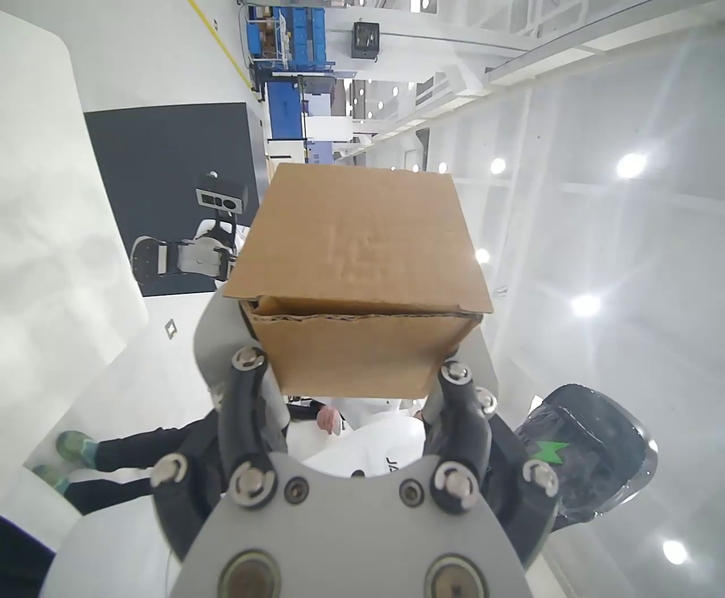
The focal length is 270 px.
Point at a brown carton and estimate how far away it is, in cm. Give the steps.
Position in the image: (355, 281)
Edges: (231, 276), (486, 289)
Size in pixels = √((486 − 231)² + (289 − 276)²) = 255 px
Actual size ≈ 7.9 cm
Distance = focal length × actual size / size in pixels = 270 × 7.9 / 255 = 8.4 cm
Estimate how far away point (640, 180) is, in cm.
403.5
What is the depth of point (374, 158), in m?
8.481
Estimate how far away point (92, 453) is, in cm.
104.5
